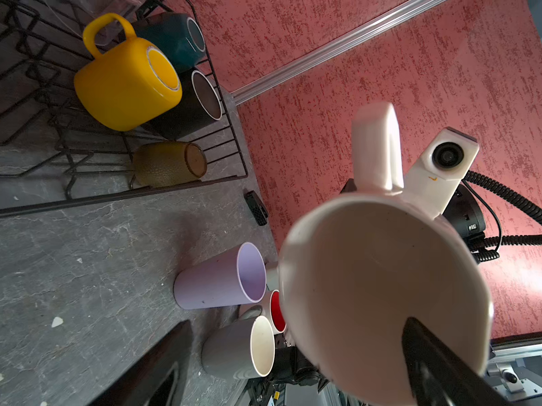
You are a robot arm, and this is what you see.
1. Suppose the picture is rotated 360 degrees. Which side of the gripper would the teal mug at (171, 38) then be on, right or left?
Left
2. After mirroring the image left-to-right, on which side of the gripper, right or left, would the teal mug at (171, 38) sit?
Right
